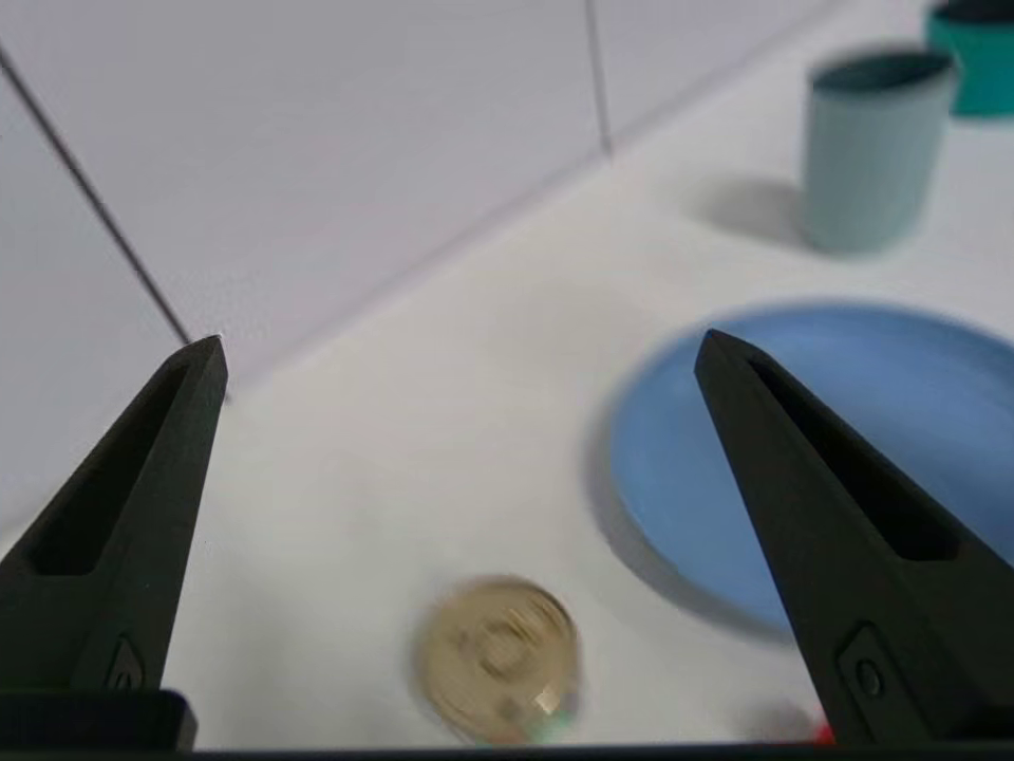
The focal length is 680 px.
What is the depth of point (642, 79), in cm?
60.0
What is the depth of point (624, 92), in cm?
59.5
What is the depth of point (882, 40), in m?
0.62
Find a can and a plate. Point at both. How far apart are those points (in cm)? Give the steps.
Can: pixel (499, 659), depth ≈ 27.2 cm
Plate: pixel (969, 410), depth ≈ 31.2 cm
Offset across the image ≈ 24.3 cm
Depth offset = 31.2 − 27.2 = 4.0 cm
Straight-line distance = √(offset across the image² + depth offset²) = √(24.3² + 4.0²) = 24.6 cm
